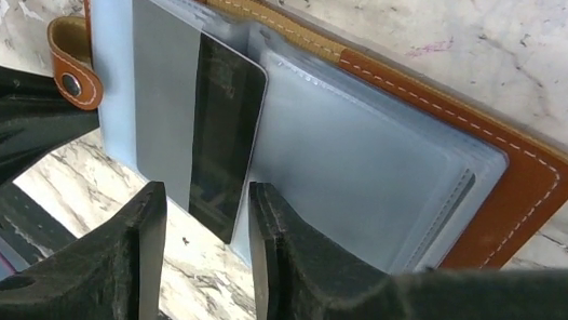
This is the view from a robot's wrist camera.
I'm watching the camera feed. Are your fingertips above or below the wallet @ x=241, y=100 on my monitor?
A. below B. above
A
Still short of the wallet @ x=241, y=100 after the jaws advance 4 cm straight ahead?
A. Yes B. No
B
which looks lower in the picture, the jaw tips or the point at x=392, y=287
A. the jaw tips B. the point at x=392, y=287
B
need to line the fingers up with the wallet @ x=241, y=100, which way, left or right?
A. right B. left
A
